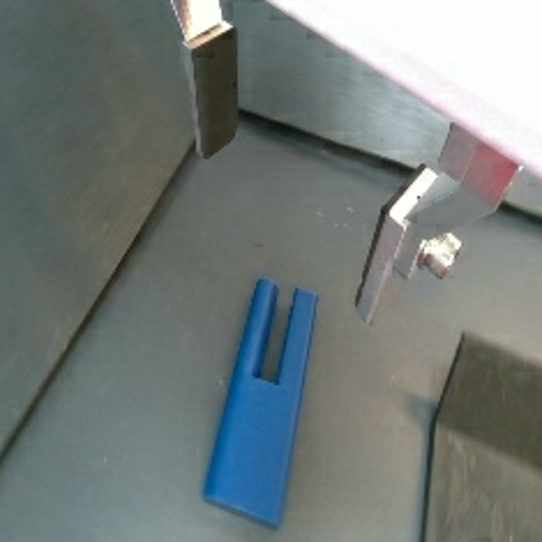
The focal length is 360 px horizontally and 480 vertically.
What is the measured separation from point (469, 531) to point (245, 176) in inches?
8.72

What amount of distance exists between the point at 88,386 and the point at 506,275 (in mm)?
278

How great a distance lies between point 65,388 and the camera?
0.202 metres

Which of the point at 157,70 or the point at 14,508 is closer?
the point at 14,508

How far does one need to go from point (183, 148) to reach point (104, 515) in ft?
0.643

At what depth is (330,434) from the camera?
0.198m

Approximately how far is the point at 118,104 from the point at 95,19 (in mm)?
43

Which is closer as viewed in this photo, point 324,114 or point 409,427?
point 409,427

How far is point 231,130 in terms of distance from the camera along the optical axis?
0.170m

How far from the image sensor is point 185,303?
23.2 cm

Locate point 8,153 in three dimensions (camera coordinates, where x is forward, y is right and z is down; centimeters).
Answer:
(19.4, -14.4, -4.8)

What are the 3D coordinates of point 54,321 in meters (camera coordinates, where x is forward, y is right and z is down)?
(0.202, -0.124, 0.022)

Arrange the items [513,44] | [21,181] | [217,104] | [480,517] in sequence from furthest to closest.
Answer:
[21,181] > [480,517] > [217,104] > [513,44]

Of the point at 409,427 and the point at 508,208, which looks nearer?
the point at 409,427

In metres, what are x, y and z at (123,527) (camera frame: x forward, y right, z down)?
(0.172, -0.072, 0.094)

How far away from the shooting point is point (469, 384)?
189 millimetres

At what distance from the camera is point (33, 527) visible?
170 millimetres

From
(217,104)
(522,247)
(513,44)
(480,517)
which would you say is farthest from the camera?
(522,247)

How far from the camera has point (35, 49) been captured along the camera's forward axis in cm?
21.0

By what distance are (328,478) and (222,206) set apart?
15.9cm

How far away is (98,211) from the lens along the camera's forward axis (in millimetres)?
227

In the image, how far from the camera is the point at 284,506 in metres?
0.180

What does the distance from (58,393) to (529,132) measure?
227 mm
